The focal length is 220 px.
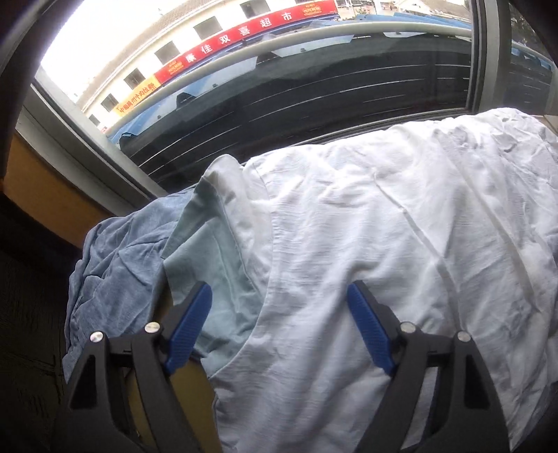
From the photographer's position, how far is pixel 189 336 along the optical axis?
0.271 feet

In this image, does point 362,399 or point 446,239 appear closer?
point 362,399

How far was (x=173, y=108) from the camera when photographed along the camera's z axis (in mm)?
390

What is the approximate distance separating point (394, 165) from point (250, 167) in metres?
0.13

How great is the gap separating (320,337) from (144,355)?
91 millimetres

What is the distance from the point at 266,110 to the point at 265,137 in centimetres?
7.9

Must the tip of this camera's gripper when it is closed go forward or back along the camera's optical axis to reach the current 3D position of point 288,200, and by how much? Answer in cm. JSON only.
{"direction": "forward", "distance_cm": 3.5}

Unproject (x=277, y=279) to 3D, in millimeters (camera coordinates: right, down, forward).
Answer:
(-1, 34, 135)

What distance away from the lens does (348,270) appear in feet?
0.40

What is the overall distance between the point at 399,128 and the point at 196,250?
0.691ft

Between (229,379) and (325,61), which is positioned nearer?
(229,379)

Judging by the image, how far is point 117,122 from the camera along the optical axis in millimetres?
364

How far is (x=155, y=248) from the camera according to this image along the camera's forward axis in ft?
0.60

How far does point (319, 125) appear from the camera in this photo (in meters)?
0.49

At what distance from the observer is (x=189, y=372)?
12.6cm

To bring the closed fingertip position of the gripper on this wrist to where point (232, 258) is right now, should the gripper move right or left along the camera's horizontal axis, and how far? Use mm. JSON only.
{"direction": "left", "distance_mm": 35}

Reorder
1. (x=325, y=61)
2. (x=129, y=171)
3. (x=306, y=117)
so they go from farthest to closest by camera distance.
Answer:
(x=306, y=117) > (x=129, y=171) > (x=325, y=61)

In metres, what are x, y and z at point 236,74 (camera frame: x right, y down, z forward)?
(-0.087, -0.312, 0.347)

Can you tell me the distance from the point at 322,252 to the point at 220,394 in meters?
0.12

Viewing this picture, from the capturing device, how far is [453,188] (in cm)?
11.5

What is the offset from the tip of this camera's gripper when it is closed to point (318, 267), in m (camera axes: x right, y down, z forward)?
(0.025, -0.009, 0.003)

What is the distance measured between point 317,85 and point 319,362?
0.48 metres

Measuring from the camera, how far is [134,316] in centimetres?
16.1

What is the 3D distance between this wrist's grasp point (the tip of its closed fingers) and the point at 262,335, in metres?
0.04

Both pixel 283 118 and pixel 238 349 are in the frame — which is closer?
pixel 238 349

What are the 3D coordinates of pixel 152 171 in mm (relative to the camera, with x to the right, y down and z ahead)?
(-373, -166, 535)

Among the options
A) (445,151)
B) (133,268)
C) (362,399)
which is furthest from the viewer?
(133,268)
